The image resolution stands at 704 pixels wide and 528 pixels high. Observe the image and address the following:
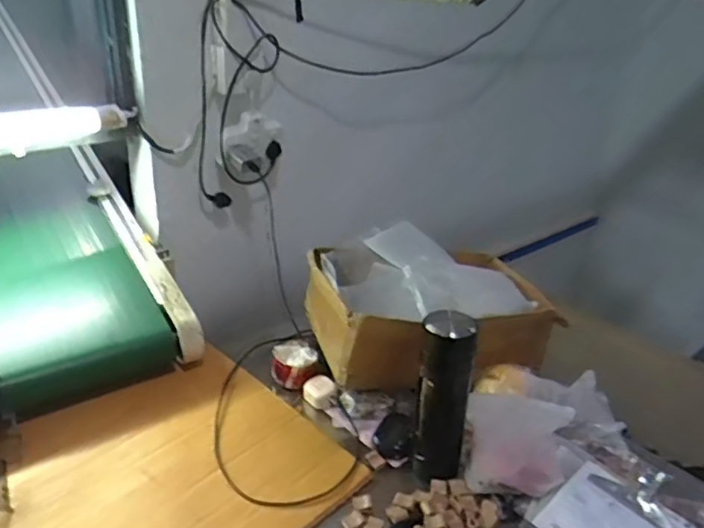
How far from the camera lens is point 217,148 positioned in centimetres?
118.1

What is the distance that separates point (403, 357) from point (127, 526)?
0.436m

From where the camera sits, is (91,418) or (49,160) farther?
(49,160)

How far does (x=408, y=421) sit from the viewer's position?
90.4 centimetres

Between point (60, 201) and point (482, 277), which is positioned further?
point (60, 201)

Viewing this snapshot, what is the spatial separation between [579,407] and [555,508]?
0.195 metres

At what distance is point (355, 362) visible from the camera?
0.926 metres

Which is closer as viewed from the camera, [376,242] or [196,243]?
[376,242]

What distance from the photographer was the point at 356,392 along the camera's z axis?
37.77 inches

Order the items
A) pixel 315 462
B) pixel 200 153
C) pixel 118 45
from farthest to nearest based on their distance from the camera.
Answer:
pixel 200 153
pixel 118 45
pixel 315 462

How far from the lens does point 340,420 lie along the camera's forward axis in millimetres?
957

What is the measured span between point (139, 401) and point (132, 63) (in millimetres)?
590

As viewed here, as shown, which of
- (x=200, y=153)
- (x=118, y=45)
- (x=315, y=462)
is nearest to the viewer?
(x=315, y=462)

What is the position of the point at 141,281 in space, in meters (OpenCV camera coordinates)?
(-0.361, 0.030, 1.029)

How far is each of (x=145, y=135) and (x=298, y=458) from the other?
0.658 metres

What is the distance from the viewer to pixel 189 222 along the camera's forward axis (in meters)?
1.219

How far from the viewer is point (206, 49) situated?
1.120 metres

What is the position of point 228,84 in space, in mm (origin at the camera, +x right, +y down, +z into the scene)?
(-232, -337, 1128)

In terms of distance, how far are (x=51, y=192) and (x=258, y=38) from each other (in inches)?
20.47

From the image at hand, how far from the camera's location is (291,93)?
4.962 feet

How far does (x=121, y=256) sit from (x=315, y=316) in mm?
367

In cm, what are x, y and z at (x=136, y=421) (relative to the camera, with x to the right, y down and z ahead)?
(-31.9, 23.3, 88.8)

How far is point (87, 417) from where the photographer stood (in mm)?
865
